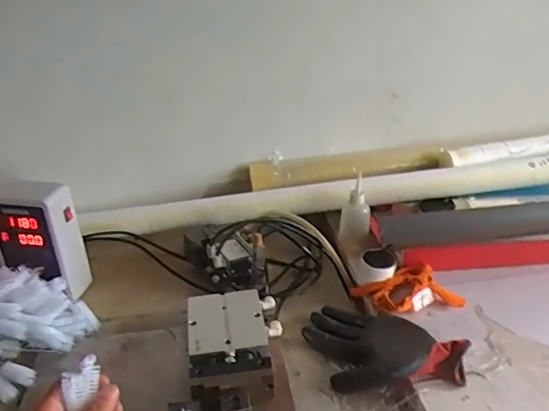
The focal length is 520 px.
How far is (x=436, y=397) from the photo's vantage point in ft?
1.93

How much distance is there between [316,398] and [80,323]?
1.099 feet

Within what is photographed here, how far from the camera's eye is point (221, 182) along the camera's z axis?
0.98m

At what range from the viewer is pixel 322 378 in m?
0.65

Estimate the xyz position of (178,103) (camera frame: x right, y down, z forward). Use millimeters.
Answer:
(-175, -187, 940)

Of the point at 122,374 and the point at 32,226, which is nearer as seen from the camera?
the point at 122,374

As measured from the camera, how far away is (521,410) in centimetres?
57.7

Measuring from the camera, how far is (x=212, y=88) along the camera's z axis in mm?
921

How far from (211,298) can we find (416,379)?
0.29 metres

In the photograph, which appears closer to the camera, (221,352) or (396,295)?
(221,352)

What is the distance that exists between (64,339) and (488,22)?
2.974 feet

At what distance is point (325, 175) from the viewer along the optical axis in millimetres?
994

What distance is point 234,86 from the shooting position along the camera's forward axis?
0.93 m

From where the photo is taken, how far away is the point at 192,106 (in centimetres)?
95.0

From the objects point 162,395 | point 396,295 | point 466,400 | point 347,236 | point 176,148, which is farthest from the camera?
point 176,148

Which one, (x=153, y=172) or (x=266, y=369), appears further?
(x=153, y=172)

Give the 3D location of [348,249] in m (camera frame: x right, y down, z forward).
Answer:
(0.123, 0.073, 0.855)

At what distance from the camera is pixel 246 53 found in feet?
2.87

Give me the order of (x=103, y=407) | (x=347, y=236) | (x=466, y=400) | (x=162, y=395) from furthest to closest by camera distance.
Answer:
(x=347, y=236), (x=162, y=395), (x=466, y=400), (x=103, y=407)

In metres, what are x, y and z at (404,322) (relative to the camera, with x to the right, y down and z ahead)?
(0.172, 0.155, 0.684)

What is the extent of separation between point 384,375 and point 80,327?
408mm

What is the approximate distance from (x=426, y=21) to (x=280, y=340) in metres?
0.65

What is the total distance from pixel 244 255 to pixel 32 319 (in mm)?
302
